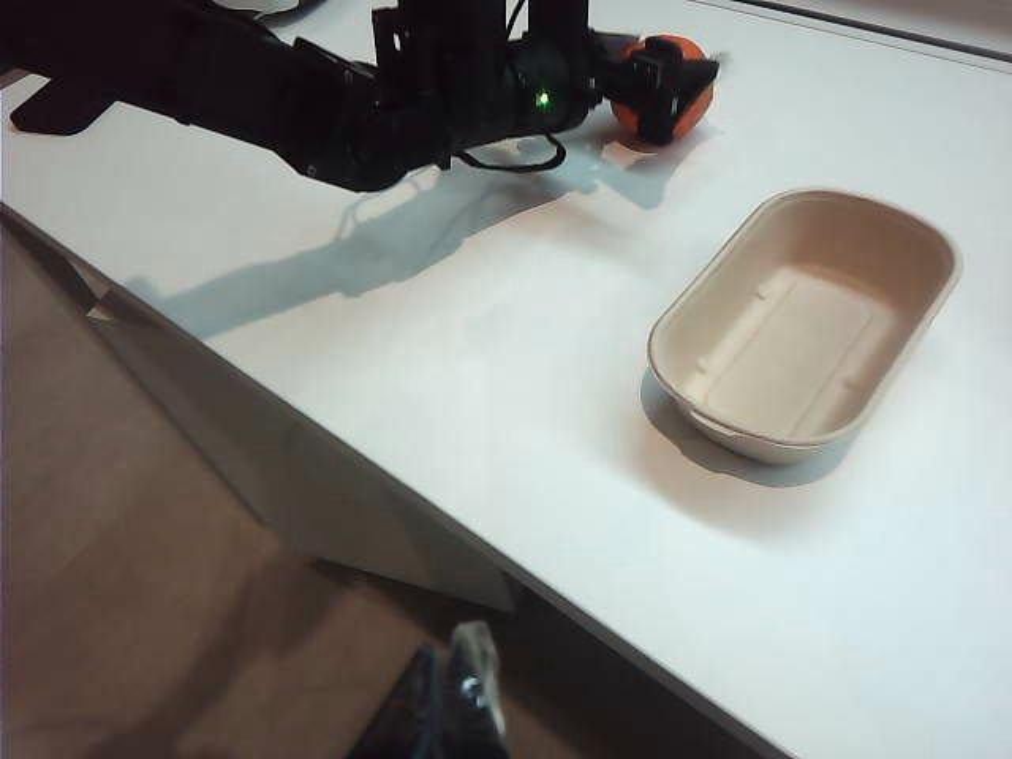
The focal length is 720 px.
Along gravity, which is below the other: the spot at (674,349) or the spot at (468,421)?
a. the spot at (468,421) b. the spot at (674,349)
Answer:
a.
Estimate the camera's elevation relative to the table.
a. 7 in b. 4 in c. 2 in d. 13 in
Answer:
d.
